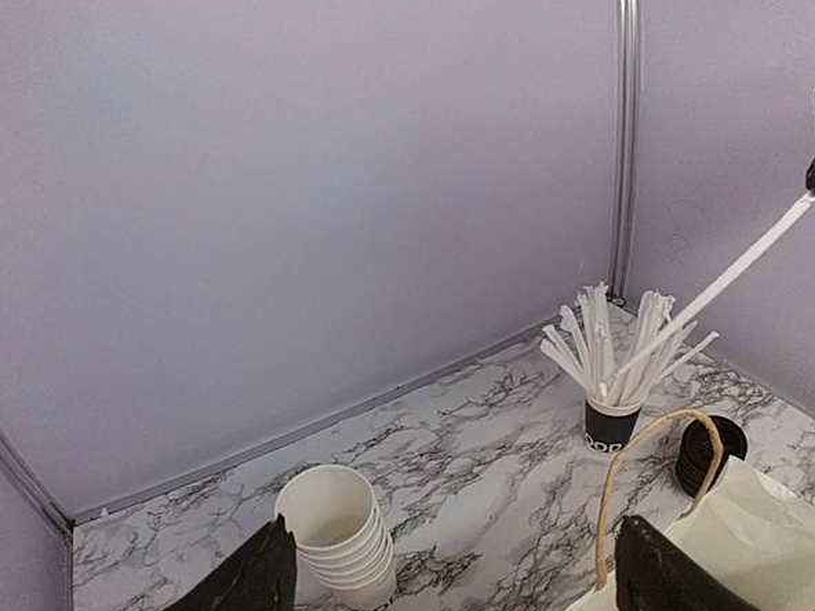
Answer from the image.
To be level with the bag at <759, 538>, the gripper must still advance 0.10 metres.
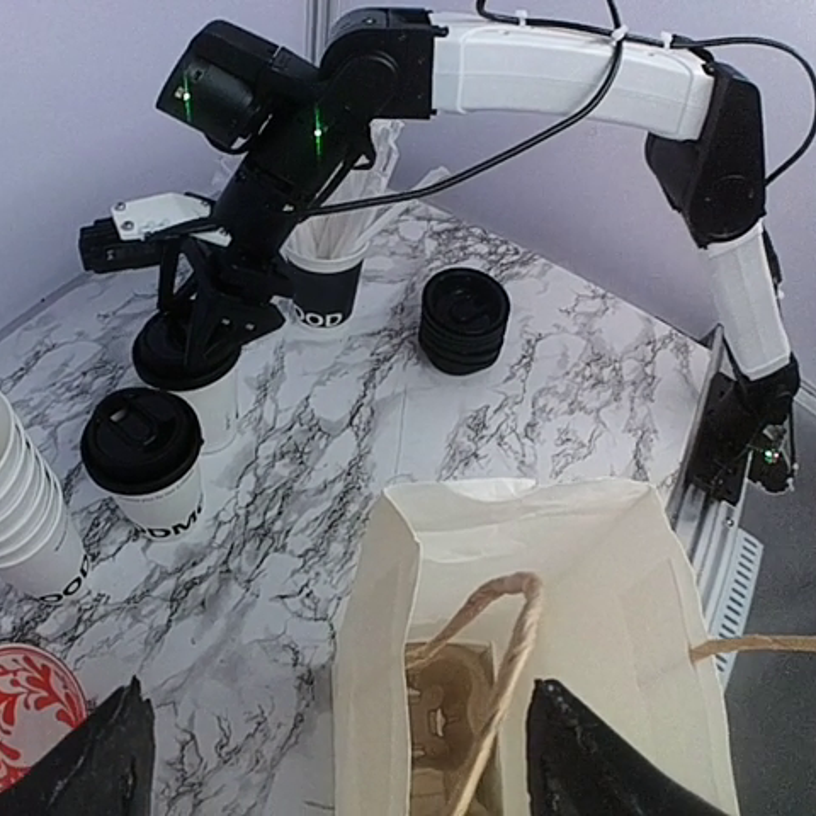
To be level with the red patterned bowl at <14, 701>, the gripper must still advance 0.17 metres.
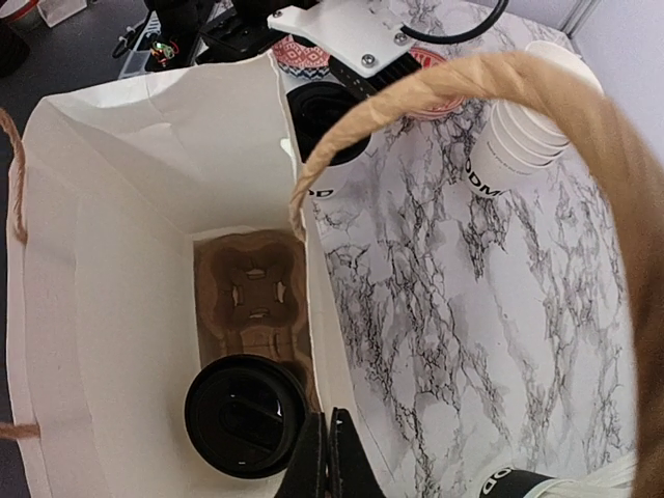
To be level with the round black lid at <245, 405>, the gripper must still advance 0.09 metres.
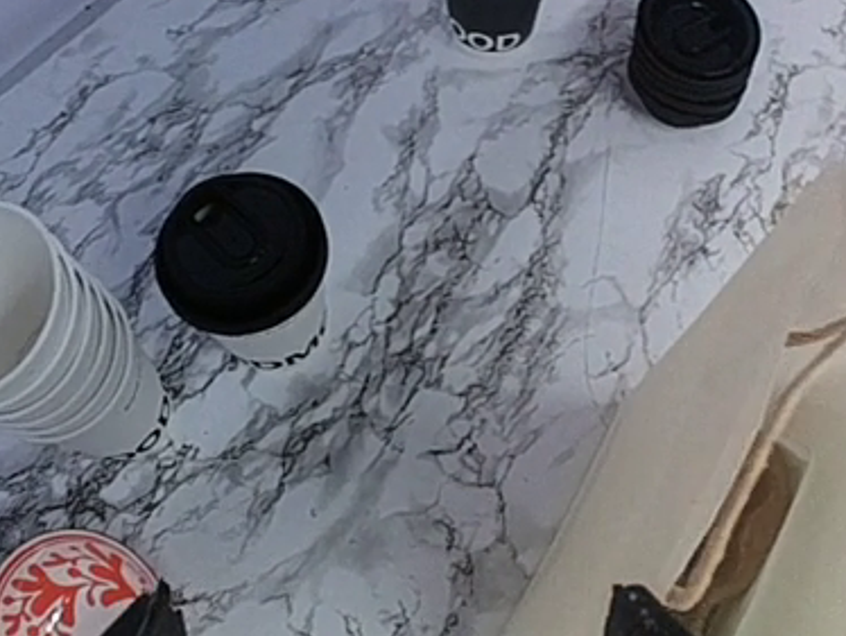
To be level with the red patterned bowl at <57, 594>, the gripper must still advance 0.20 metres.
